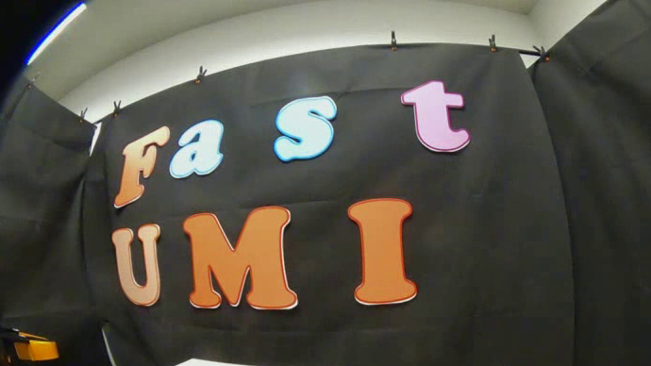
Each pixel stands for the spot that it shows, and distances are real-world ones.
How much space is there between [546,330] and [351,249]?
2.014 feet

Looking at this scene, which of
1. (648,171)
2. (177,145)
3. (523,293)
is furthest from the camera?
(177,145)

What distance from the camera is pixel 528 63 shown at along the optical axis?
0.932m

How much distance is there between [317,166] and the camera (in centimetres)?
84.1

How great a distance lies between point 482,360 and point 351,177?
673 millimetres

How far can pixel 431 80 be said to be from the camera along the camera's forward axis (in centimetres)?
89.1

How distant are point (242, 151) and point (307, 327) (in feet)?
1.992

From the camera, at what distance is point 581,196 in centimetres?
64.8

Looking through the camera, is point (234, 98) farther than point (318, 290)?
Yes

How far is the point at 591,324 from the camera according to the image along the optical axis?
492mm

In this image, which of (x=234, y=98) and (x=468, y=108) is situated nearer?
(x=468, y=108)

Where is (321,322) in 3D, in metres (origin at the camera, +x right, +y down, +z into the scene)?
(-0.029, 0.403, 0.714)

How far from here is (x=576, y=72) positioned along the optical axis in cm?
69.1

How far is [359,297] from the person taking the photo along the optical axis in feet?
2.340

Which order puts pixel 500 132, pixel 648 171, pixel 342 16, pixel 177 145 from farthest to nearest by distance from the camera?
pixel 342 16
pixel 177 145
pixel 500 132
pixel 648 171

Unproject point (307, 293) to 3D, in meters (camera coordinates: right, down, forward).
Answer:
(-0.060, 0.321, 0.745)

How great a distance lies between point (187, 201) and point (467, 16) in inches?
58.20

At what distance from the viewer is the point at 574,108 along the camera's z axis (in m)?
0.705

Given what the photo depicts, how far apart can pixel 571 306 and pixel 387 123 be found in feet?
2.687

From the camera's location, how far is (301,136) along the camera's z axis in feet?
2.907

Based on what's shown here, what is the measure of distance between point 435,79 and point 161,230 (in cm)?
103.5

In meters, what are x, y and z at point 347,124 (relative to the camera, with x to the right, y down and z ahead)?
(0.057, -0.196, 0.874)

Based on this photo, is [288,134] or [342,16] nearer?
[288,134]
